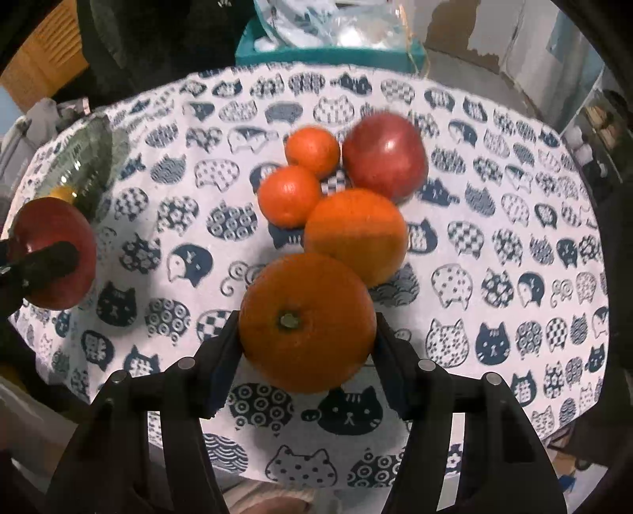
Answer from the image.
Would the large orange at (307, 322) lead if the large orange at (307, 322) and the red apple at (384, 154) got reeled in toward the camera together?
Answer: yes
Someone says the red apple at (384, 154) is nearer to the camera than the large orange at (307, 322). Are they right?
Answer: no
